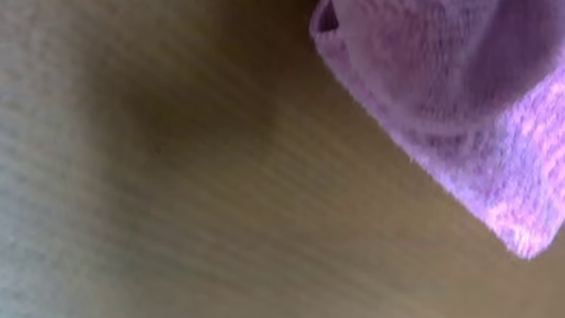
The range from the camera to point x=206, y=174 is 143 millimeters.
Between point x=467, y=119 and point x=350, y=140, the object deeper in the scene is point x=350, y=140.
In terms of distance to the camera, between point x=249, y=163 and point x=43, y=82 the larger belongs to point x=249, y=163.
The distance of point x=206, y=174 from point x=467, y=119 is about 73 millimeters.
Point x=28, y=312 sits 134 millimeters from the camera.
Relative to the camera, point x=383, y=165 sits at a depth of 166 millimeters.
